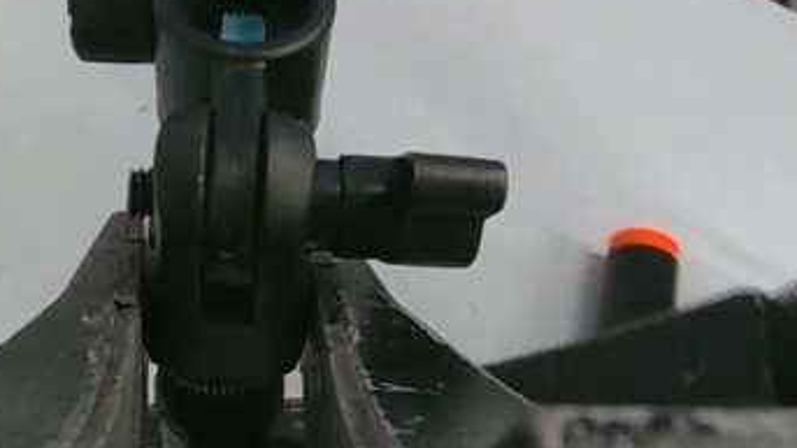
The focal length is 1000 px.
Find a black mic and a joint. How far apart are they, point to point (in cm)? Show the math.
Black mic: pixel (640, 270), depth ~ 45.1 cm
Joint: pixel (233, 207), depth ~ 11.6 cm
Offset across the image ~ 18.8 cm
Depth offset = 45.1 - 11.6 = 33.5 cm
Straight-line distance = sqrt(offset across the image**2 + depth offset**2) = sqrt(18.8**2 + 33.5**2) = 38.4 cm
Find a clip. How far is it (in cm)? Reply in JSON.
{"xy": [249, 1], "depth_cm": 12.7}
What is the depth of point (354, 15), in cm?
55.5
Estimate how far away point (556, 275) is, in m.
0.48
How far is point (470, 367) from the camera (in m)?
0.09
